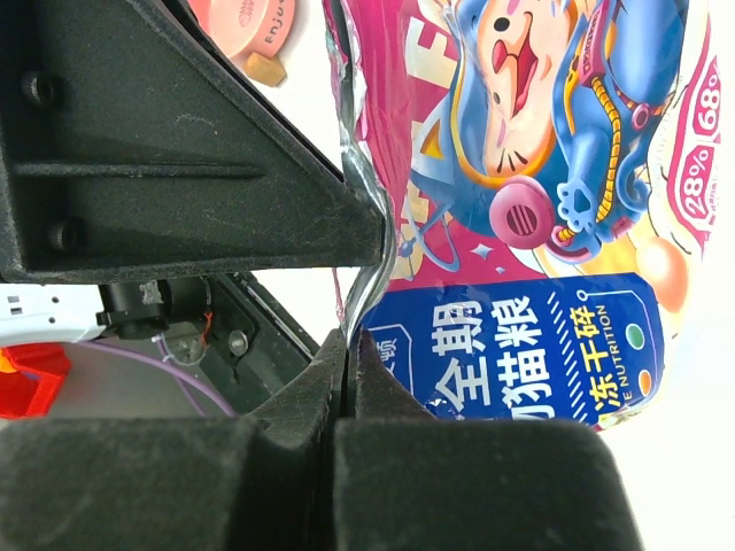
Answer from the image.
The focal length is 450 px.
distant one of pixel [44, 364], pixel [311, 209] ... Pixel [44, 364]
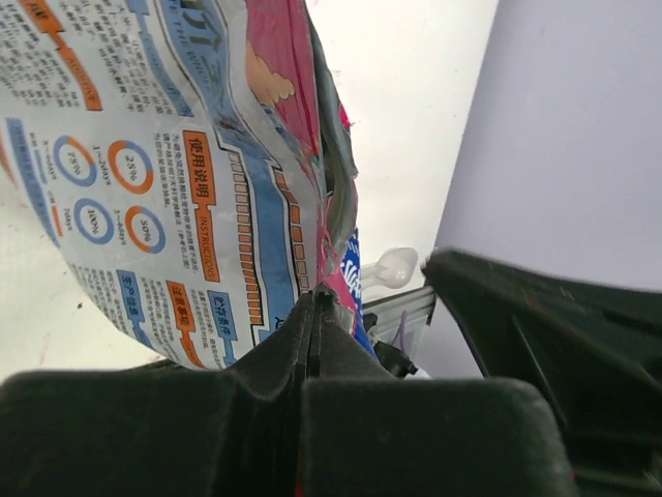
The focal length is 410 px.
distant one of pixel [247, 179], pixel [488, 39] ... Pixel [488, 39]
